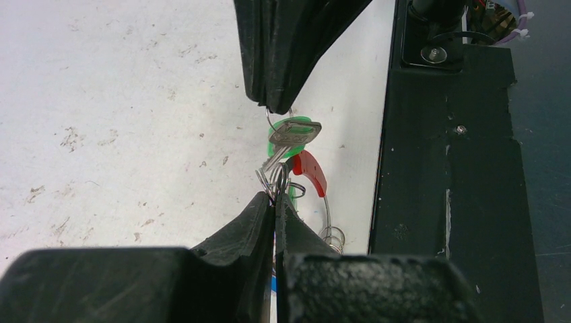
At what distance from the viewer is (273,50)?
9.8 centimetres

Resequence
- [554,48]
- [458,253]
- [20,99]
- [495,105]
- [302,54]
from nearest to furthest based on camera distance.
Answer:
[302,54] < [458,253] < [495,105] < [554,48] < [20,99]

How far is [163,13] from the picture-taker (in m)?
0.436

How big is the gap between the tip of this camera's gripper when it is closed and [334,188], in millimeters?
149

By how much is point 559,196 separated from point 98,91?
0.520 metres

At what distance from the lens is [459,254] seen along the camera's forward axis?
0.821 ft

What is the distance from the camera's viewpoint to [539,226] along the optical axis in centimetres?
25.6

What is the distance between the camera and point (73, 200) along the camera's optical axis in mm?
304

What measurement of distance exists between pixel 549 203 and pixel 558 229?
24 mm

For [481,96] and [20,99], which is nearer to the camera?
[481,96]

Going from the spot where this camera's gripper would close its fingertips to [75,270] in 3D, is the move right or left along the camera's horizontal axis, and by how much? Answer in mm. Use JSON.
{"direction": "left", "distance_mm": 19}

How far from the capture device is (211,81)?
0.365 meters

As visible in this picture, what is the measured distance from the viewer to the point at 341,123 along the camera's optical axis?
322 mm

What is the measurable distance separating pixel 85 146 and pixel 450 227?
1.297ft

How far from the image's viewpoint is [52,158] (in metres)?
0.330

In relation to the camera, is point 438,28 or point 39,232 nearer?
point 39,232

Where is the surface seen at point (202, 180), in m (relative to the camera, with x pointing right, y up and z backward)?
(-0.085, -0.016, -0.303)

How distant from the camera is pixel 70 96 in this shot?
0.373 m

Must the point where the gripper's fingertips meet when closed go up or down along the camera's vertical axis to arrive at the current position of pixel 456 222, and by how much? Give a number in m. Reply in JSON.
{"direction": "down", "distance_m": 0.035}

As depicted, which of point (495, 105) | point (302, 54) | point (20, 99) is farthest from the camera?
point (20, 99)

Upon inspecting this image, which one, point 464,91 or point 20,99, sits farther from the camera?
point 20,99

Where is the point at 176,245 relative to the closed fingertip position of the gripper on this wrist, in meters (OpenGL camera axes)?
(-0.097, -0.059, -0.125)

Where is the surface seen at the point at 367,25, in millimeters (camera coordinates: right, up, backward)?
(112, 187, -389)

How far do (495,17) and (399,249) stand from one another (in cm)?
34.9

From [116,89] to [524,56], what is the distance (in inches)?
19.82

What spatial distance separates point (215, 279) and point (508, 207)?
31.0 cm

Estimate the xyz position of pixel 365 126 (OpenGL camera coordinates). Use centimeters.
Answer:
(8.9, 4.2, -31.7)
